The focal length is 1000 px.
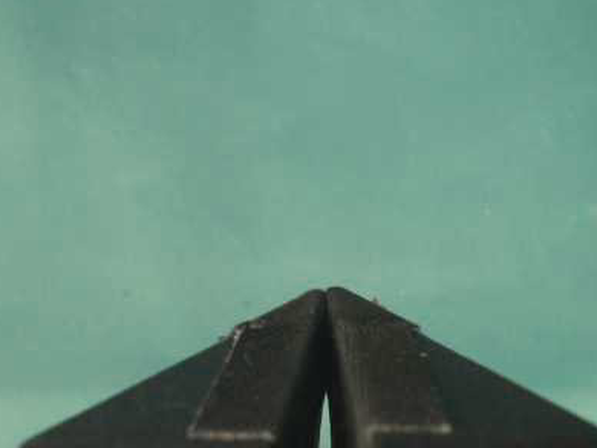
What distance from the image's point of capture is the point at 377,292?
1.117 feet

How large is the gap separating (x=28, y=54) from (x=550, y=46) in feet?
0.561

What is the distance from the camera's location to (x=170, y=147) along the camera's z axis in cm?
33.0

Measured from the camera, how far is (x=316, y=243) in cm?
33.7

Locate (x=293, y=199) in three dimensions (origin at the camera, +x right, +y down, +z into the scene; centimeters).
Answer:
(-0.2, -0.8, 33.5)

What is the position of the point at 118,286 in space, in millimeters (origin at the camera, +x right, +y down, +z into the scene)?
(-60, 21, 334)

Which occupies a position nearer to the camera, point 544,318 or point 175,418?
point 175,418

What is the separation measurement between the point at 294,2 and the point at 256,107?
3.6 centimetres

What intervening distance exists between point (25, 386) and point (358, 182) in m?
0.132

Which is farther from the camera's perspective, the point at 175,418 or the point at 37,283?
the point at 37,283

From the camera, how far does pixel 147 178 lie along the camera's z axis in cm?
33.1

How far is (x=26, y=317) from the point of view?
333mm

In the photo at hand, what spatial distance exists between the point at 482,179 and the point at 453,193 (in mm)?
11

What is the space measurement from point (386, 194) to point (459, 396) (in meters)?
0.234

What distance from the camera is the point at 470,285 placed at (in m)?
0.342

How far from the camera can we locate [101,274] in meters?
0.333

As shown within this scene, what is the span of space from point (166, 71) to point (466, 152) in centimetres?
10.3

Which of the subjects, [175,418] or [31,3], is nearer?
[175,418]

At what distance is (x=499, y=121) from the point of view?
0.336m

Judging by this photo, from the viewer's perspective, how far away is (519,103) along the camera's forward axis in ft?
1.101

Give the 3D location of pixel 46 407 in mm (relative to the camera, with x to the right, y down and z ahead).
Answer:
(-85, 62, 338)
